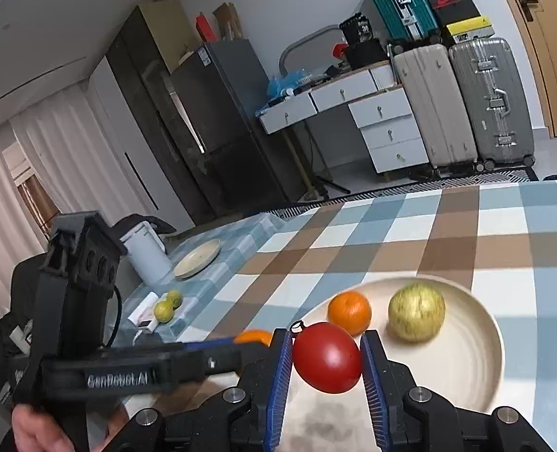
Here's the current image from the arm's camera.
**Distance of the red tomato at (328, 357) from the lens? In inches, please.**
Somewhere near 4.1 inches.

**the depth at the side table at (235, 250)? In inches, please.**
Approximately 36.4 inches.

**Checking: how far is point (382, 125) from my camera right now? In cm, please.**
160.9 centimetres, roughly.

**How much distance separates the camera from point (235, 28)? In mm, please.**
Roughly 2158 millimetres.

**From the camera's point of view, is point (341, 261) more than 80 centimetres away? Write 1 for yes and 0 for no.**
0

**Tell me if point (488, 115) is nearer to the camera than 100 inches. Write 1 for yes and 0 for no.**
1

